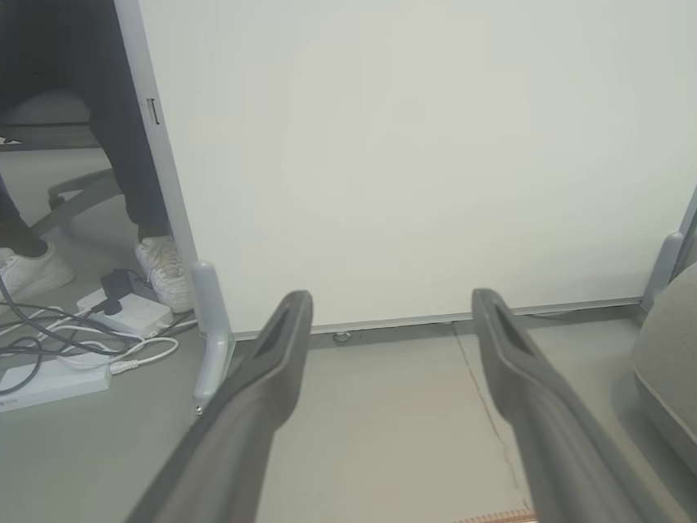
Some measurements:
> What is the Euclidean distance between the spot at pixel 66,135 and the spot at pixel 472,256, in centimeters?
around 97.5 cm
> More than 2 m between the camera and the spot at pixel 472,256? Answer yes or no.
no
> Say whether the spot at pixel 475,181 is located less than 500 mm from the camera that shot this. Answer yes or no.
no
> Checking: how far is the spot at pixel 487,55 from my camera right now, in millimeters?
around 589 mm
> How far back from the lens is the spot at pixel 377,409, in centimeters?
around 73.1 cm
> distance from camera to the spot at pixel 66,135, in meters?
around 1.007 m
